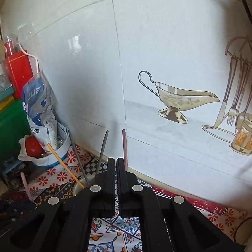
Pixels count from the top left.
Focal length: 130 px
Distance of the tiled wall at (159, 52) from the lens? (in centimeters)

Its depth is about 16.6 centimeters.

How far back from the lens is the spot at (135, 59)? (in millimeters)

192 millimeters.

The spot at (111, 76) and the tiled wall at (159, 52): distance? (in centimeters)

Straight line: 10.5 centimeters.

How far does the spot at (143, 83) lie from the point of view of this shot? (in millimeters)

It's about 212 millimeters away.

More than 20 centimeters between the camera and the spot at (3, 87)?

Yes

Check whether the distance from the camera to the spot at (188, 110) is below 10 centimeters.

No

